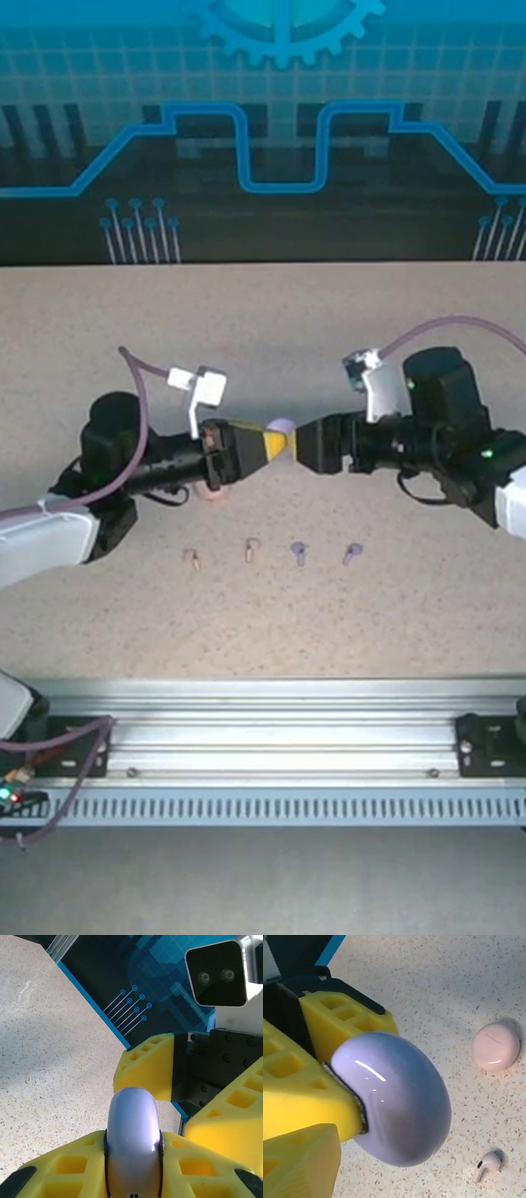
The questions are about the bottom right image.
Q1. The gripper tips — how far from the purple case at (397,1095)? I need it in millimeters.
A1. 19 mm.

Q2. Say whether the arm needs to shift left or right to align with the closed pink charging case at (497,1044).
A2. Right.

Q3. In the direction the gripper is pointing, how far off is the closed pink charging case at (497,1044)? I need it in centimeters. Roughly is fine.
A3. 20 cm.

